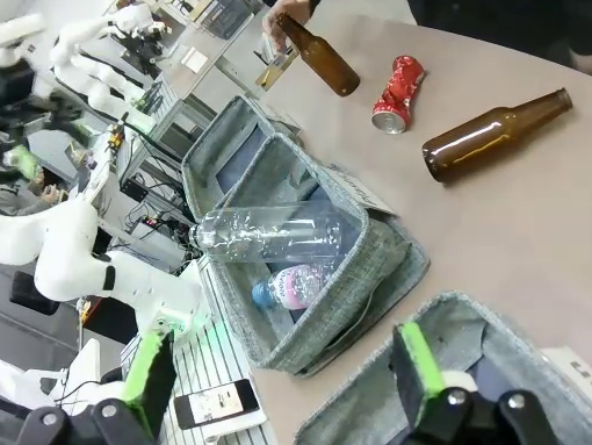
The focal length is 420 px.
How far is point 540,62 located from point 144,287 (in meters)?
0.909

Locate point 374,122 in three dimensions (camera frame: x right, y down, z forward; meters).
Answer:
(0.118, -0.148, 0.606)

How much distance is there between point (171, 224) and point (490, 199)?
244.8 centimetres

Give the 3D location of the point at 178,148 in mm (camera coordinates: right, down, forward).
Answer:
(-671, -425, 2297)

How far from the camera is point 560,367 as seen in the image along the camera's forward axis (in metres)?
0.254

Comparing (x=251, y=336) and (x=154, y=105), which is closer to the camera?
(x=251, y=336)

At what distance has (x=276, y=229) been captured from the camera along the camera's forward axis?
0.581 metres

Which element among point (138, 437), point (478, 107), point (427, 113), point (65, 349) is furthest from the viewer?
point (65, 349)

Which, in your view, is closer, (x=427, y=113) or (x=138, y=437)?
(x=138, y=437)

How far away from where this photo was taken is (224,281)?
1.956 feet

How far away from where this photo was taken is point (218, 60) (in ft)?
7.392

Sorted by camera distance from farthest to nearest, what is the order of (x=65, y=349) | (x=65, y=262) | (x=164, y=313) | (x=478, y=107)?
(x=65, y=349)
(x=164, y=313)
(x=65, y=262)
(x=478, y=107)

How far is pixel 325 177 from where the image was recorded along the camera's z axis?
48.0cm

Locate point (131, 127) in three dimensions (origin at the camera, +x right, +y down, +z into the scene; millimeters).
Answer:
(-903, -526, 2144)

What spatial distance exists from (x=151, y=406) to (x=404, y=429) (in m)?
0.343

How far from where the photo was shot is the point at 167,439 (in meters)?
0.828

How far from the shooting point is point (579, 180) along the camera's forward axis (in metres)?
0.368

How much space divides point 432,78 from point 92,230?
2.447 feet

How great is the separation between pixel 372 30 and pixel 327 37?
15.2 cm

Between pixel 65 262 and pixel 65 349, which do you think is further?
pixel 65 349

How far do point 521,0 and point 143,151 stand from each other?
6.413 feet

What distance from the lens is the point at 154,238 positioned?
8.516 feet

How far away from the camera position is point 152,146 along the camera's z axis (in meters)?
2.122
